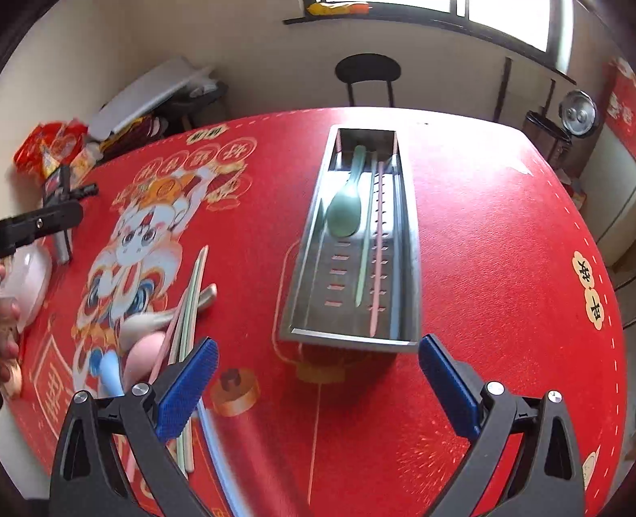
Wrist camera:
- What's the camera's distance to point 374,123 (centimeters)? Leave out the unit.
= 38.4
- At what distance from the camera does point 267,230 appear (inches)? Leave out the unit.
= 10.7
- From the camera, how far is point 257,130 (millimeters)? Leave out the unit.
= 416
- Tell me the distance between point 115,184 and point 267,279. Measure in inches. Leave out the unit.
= 19.9
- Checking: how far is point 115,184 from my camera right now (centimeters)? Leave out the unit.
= 42.1
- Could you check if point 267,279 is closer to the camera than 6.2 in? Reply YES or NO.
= NO
